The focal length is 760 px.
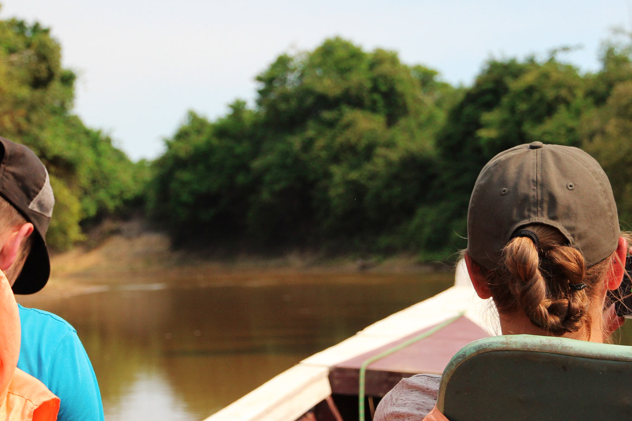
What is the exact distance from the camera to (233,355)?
27.8ft

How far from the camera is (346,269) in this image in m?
24.8

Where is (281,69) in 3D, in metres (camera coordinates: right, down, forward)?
(-1.39, -5.53, 29.90)

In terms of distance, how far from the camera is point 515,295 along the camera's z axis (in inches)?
40.0

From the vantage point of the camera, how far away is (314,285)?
18.6m

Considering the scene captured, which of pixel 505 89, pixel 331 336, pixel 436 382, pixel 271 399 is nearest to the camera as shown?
pixel 436 382

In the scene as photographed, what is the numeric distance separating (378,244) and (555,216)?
79.4 ft

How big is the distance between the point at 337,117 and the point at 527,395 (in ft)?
86.7

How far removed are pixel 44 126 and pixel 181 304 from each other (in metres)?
4.65

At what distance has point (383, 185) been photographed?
24802mm

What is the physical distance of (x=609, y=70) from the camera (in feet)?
67.0

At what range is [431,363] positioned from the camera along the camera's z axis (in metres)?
2.84

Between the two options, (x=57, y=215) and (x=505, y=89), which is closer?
(x=57, y=215)

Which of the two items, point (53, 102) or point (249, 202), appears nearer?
point (53, 102)

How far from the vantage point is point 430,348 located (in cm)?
320

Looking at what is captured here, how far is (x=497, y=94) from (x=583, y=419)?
23648 mm

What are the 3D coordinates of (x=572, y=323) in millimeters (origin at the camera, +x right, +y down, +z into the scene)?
(328, 145, 1017)

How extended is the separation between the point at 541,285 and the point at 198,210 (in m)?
29.3

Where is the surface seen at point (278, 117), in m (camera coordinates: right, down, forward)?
(-1.44, -3.49, 28.62)

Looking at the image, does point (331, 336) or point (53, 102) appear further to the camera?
point (53, 102)

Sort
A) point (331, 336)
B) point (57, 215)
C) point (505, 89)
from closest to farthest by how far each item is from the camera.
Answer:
point (331, 336) < point (57, 215) < point (505, 89)

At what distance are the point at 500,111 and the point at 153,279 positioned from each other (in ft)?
37.5

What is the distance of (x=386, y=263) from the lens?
24.0 metres
